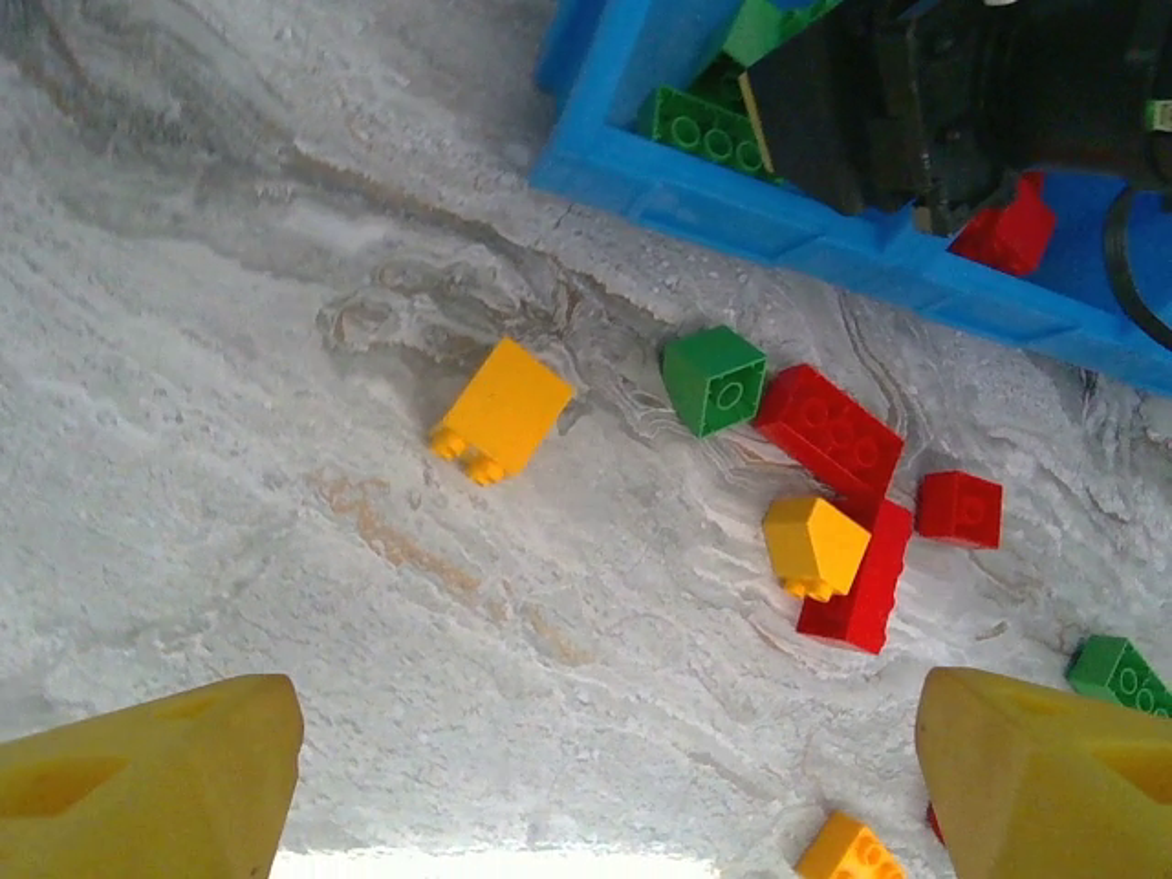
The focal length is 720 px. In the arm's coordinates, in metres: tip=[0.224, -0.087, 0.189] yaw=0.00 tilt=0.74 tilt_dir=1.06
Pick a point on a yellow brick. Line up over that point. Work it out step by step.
Yellow brick: at (502, 407)
Where the gripper would land: (402, 623)
Offset right in the image ≈ 0.025 m
Offset up in the image ≈ 0.074 m
Image right, in the arm's axes = (cos(yaw), sin(yaw)) = (cos(0.00), sin(0.00)) = (1.000, 0.000)
Image up, in the arm's axes = (-sin(yaw), cos(yaw)) = (0.000, 1.000)
Move = offset right · image right + offset up · image up = 0.025 · (1.000, 0.000) + 0.074 · (0.000, 1.000) = (0.025, 0.074) m
New position = tip + move = (0.224, -0.087) + (0.025, 0.074) = (0.249, -0.013) m
Distance to move = √(0.025² + 0.074²) = 0.078 m
Lined up before moving (within 0.02 m)? 0.078 ≥ 0.02, so no
